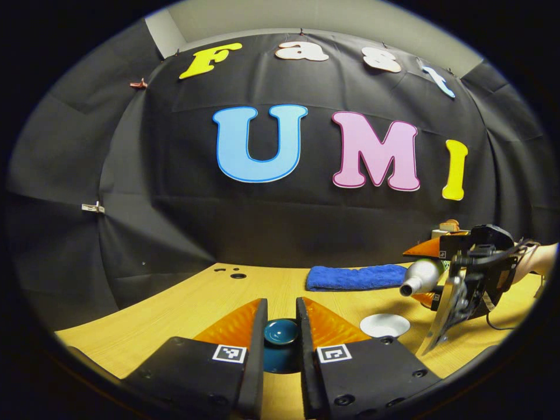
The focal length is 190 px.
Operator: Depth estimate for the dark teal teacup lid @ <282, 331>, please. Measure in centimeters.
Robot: Approximately 10.3 centimeters.
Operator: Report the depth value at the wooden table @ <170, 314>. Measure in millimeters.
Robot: Maybe 274 millimeters.
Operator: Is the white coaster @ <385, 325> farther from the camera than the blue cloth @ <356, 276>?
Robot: No.
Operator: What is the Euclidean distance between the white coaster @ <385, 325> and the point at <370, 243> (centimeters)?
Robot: Roughly 44.1 centimeters in a straight line.
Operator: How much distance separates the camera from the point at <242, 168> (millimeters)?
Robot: Its depth is about 609 millimeters.
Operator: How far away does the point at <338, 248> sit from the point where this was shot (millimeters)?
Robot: Somewhere near 658 millimeters.
